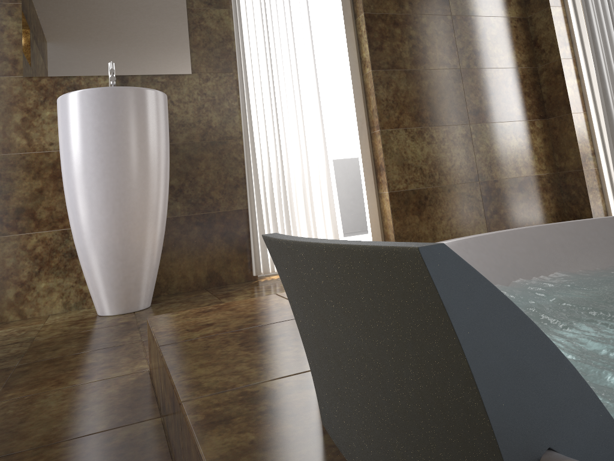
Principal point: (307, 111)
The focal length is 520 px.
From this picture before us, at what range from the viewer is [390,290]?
32 cm

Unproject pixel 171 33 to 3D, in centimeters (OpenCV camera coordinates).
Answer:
(-70, -40, 267)

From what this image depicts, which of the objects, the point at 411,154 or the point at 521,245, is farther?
the point at 411,154

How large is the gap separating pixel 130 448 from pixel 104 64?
1.98 meters

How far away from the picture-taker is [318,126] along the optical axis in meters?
2.82

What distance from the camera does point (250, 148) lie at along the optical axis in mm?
2698

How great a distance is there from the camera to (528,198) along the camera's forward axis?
3273 mm

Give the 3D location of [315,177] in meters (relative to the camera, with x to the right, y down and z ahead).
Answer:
(0.04, 0.36, 2.79)

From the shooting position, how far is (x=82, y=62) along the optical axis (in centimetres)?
249

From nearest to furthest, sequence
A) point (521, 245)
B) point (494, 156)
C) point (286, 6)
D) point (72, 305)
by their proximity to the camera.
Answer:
point (521, 245) → point (72, 305) → point (286, 6) → point (494, 156)

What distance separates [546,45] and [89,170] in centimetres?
289

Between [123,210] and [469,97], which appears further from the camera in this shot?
[469,97]

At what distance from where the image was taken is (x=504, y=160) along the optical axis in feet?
10.7

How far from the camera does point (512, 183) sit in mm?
3252

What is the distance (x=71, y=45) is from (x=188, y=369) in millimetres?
2055

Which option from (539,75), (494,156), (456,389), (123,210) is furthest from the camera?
(539,75)

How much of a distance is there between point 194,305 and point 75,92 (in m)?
0.98

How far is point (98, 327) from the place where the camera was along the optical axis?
186cm

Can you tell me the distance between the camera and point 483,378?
284mm

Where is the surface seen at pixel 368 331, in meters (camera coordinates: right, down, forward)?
(0.04, 0.16, 0.37)

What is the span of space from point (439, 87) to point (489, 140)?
472mm

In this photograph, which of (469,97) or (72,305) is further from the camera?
(469,97)

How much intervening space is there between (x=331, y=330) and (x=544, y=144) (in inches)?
132
